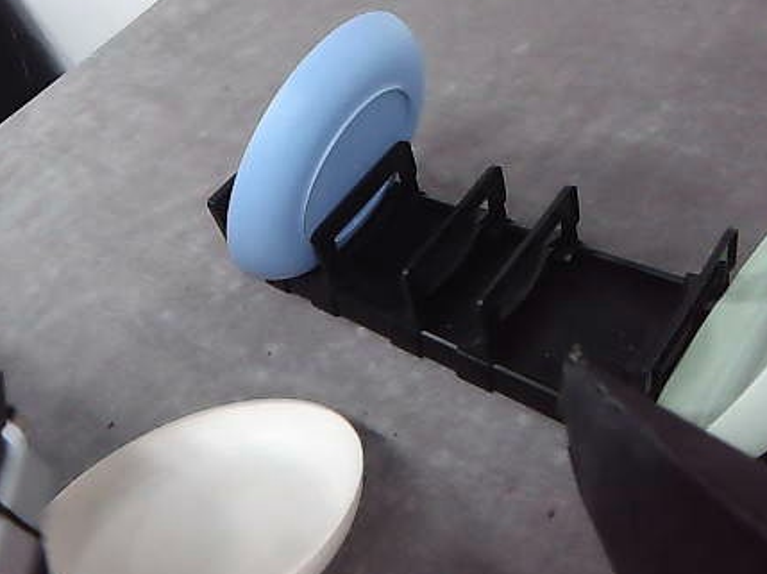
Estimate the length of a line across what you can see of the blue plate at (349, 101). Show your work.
True size ≈ 18.5 cm
Opposite edges: (234, 261), (408, 29)
Apparent size = √((408 − 234)² + (261 − 29)²) = 290 px
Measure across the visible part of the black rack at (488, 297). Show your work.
True size ≈ 22.6 cm
Opposite edges: (313, 235), (691, 336)
Apparent size = √((691 − 313)² + (336 − 235)²) = 391 px
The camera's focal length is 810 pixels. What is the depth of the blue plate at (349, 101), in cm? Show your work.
Depth = focal length × true size / apparent size = 810 × 18.5 / 290 = 51.7 cm
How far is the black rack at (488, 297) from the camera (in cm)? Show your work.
Depth = focal length × true size / apparent size = 810 × 22.6 / 391 = 46.8 cm
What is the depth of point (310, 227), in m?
0.52
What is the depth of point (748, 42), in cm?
63.9
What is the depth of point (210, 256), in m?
0.67
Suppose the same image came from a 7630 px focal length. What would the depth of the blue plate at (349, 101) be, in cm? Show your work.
Depth = focal length × true size / apparent size = 7630 × 18.5 / 290 = 486.7 cm
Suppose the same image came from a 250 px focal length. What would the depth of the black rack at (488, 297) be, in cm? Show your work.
Depth = focal length × true size / apparent size = 250 × 22.6 / 391 = 14.5 cm
